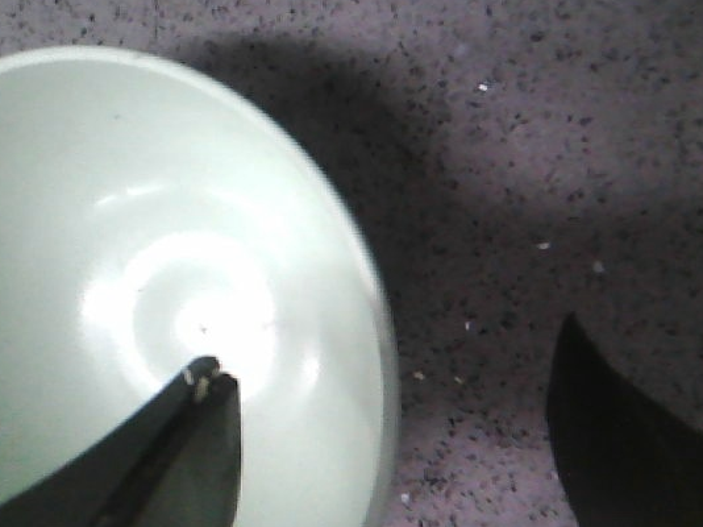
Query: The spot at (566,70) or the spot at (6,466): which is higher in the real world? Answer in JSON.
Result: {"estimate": "spot at (6,466)"}
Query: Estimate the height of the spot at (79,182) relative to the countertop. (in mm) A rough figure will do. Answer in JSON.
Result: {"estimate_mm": 18}
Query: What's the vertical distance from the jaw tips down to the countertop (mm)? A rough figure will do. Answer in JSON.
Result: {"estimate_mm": 56}
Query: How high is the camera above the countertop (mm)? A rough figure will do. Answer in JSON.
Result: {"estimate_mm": 170}
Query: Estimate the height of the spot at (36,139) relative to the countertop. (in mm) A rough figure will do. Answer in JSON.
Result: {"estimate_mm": 34}
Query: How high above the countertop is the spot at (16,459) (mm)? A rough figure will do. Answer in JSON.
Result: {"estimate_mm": 18}
